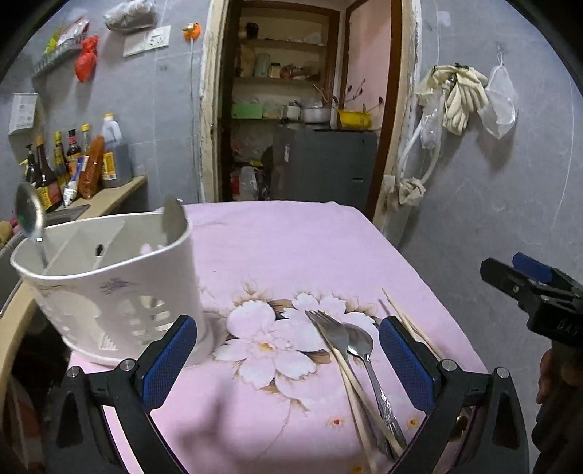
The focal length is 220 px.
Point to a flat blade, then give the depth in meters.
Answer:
(175, 218), 0.137 meters

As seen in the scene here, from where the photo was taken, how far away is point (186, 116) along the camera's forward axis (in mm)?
563

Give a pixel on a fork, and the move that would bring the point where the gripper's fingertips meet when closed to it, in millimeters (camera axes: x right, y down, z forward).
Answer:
(333, 335), offset (47, 49, 87)

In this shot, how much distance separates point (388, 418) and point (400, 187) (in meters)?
0.754

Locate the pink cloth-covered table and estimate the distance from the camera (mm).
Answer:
(277, 248), 341 mm

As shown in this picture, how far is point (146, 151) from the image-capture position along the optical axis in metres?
0.591

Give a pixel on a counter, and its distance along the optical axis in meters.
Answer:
[113, 193], 0.506 meters

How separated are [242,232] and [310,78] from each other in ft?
6.352

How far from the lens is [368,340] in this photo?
0.214 m

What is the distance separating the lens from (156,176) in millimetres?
649

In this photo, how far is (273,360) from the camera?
0.190 meters

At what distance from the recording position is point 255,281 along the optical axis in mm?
278

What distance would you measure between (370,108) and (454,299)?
1.181m

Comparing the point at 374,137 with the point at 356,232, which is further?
the point at 374,137

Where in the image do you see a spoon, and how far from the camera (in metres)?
(360, 342), 0.211 metres

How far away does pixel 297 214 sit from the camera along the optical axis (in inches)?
17.34

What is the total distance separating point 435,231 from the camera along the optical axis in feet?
2.424

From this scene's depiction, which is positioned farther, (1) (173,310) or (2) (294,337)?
(2) (294,337)

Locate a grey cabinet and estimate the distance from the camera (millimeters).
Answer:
(324, 164), 1098 millimeters

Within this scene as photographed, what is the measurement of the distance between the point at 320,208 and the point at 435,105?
0.578m

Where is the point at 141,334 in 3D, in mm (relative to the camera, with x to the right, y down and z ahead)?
(-111, 61, 136)

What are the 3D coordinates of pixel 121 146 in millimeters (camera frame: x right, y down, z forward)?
(-523, -340, 497)

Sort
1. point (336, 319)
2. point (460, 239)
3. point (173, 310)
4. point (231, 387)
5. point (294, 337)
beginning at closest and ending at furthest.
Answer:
point (173, 310)
point (231, 387)
point (294, 337)
point (336, 319)
point (460, 239)
